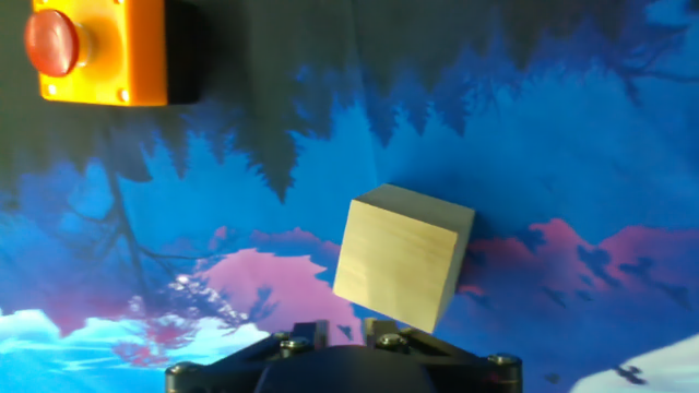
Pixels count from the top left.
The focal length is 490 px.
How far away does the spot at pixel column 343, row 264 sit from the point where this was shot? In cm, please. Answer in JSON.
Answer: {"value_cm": 27.8}
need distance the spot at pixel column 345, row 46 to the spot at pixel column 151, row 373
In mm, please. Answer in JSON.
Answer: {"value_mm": 333}
